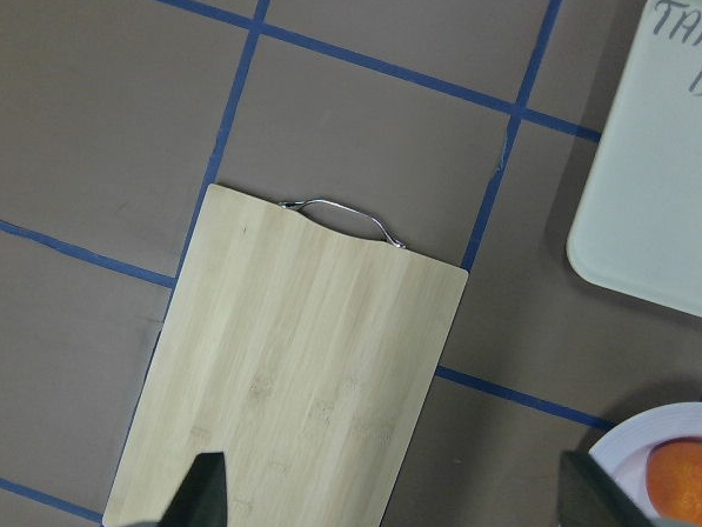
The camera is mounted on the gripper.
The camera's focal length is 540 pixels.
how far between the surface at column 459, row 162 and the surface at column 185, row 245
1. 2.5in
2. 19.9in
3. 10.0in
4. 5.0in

3

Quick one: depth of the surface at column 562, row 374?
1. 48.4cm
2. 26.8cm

1

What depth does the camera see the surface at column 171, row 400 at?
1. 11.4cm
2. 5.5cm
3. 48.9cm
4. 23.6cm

3

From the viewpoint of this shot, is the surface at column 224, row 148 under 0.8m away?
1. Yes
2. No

1

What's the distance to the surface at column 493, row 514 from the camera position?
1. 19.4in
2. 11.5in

1

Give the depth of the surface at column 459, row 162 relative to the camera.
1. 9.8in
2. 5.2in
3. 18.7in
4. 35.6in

3

